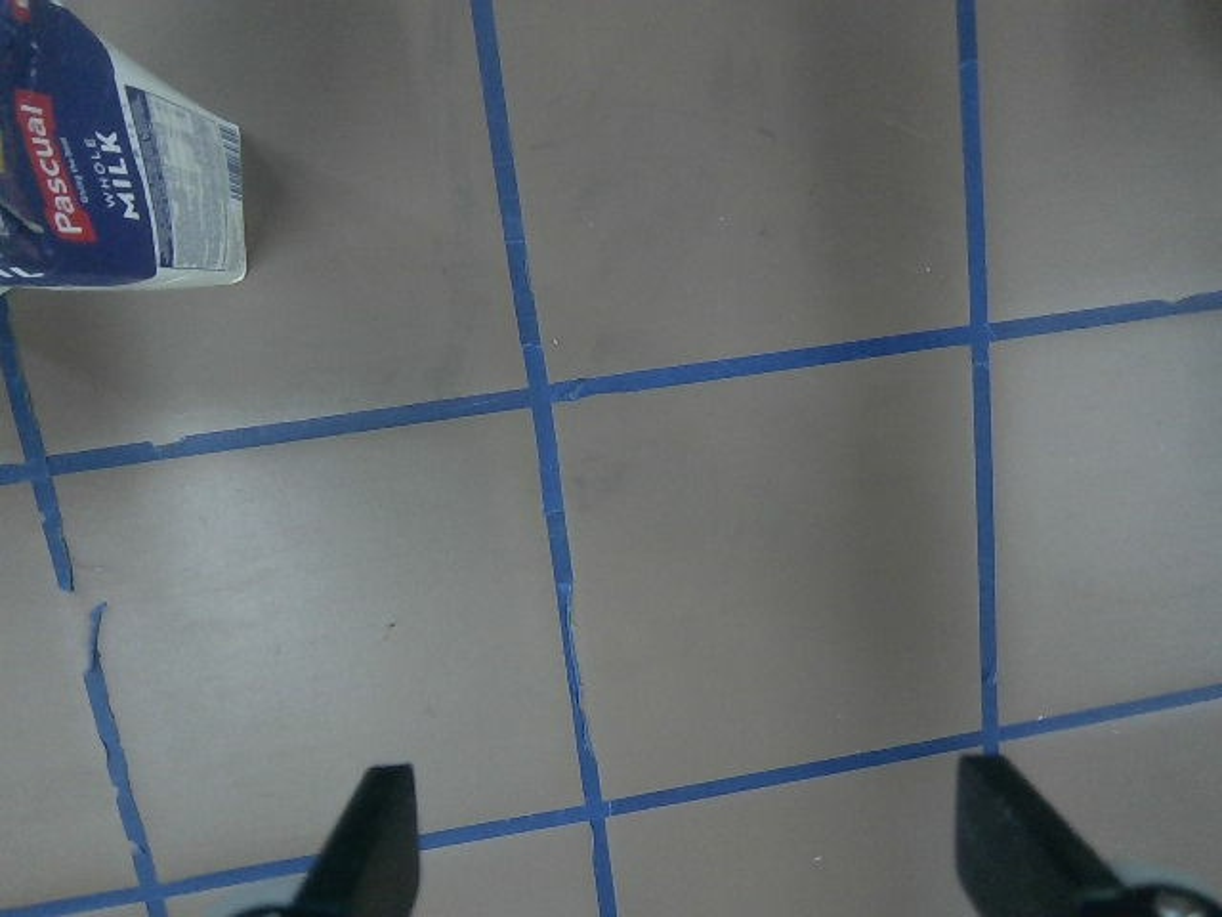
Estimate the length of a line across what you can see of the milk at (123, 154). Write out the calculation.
Real size: about 8.1 cm
Endpoints: (123, 54), (123, 287)
Size in the image = 287 - 54 = 233 px
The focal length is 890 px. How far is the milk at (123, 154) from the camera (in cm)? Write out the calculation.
Distance = focal length * real size / size in the image = 890 * 8.1 / 233 = 30.9 cm
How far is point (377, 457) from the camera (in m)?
0.449
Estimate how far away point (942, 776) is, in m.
0.532
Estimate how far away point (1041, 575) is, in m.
0.512
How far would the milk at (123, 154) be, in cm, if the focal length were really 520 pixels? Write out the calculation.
Distance = focal length * real size / size in the image = 520 * 8.1 / 233 = 18.1 cm
